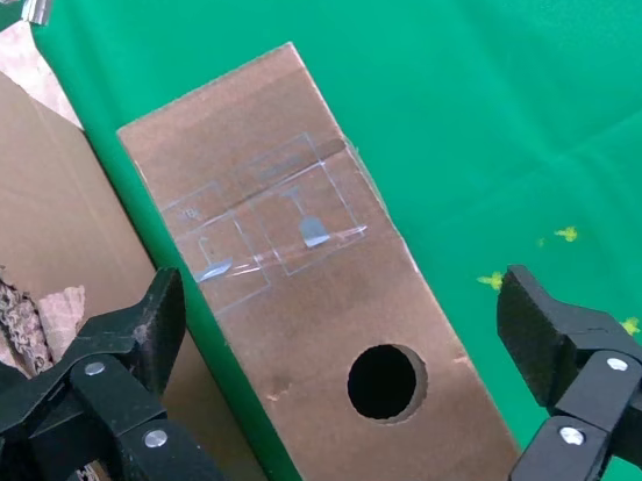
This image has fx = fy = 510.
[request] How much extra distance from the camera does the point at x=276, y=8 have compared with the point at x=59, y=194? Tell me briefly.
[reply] By about 112 millimeters.
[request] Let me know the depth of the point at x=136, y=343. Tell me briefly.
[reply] 119 millimeters or so.
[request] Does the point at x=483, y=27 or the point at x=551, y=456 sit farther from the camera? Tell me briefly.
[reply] My answer is the point at x=483, y=27.
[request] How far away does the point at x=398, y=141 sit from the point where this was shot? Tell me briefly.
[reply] Depth: 366 millimeters.
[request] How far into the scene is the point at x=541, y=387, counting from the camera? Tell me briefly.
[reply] About 133 millimeters.
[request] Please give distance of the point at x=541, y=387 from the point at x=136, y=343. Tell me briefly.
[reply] Around 104 millimeters.
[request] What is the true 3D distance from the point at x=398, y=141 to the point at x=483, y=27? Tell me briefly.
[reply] Best guess: 103 millimeters.
